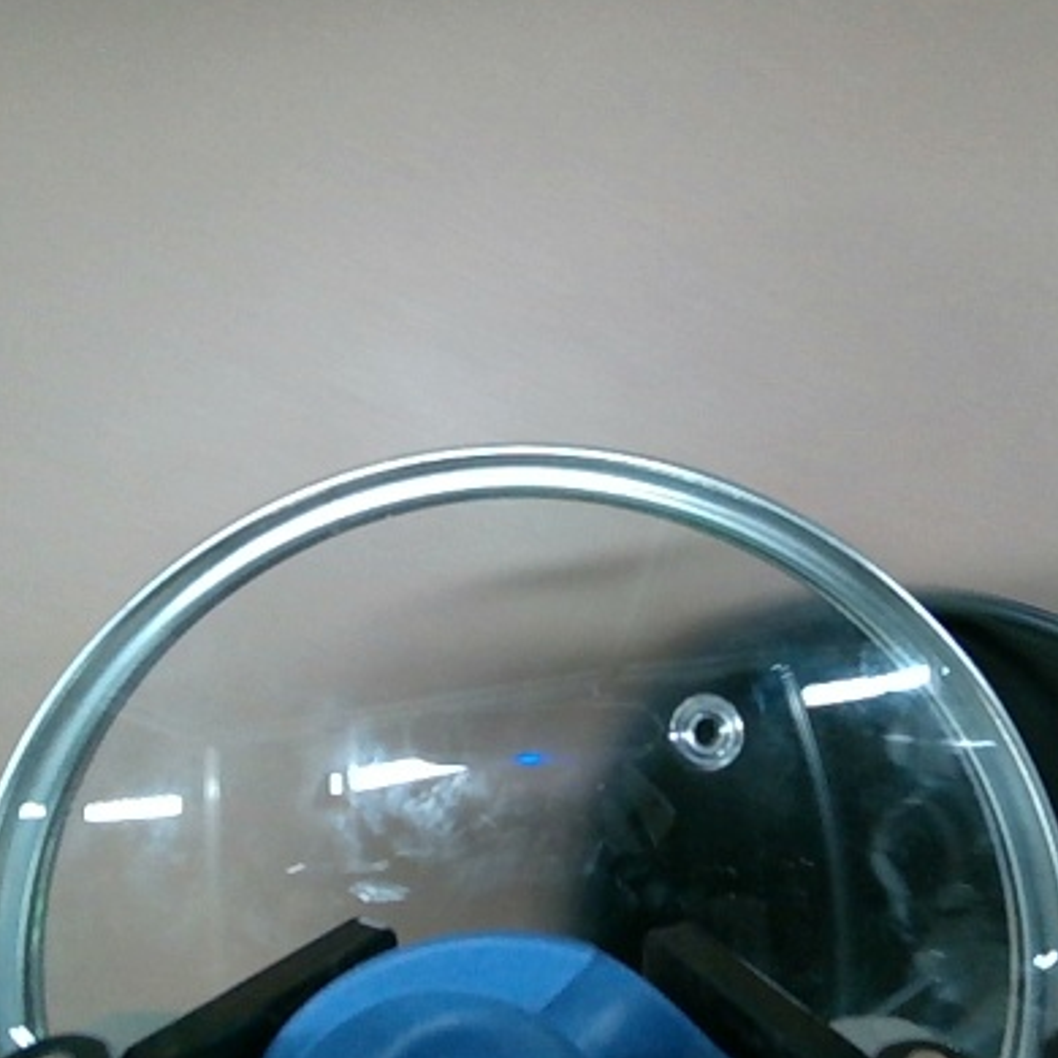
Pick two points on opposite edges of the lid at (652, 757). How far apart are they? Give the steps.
Real span ≈ 16.6 cm
Edge pixels: (18, 749), (1030, 762)
Apparent span = sqrt((1030 - 18)^2 + (762 - 749)^2) = 1012 px
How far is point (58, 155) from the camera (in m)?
0.32
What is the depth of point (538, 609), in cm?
32.2
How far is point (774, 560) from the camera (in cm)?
17.5
